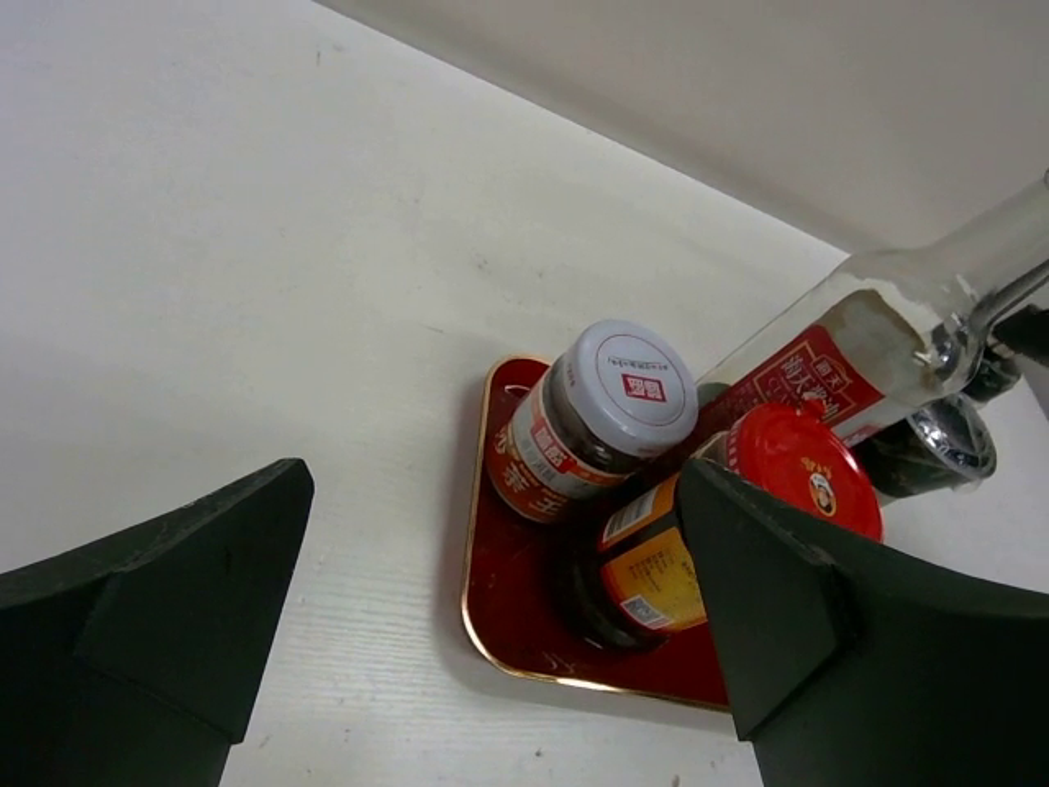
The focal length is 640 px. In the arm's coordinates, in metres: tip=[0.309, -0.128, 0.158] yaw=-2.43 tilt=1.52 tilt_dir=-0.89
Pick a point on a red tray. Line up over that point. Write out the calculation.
Red tray: at (515, 630)
Spot straight below the gripper: (332, 637)
Gap right in the picture ≈ 0.080 m
Gap up in the picture ≈ 0.012 m
Picture right, in the arm's axes = (cos(yaw), sin(yaw)) = (cos(-2.43), sin(-2.43)) = (-0.757, -0.653)
Picture up, in the arm's axes = (-sin(yaw), cos(yaw)) = (0.653, -0.757)
Move = gap right × picture right + gap up × picture up = 0.080 × (-0.757, -0.653) + 0.012 × (0.653, -0.757) = (-0.053, -0.061) m
Target = tip + move = (0.309, -0.128) + (-0.053, -0.061) = (0.256, -0.189) m
Distance to move = √((-0.053)² + (-0.061)²) = 0.081 m
Lined up before the move (within 0.02 m)? 0.081 ≥ 0.02, so no
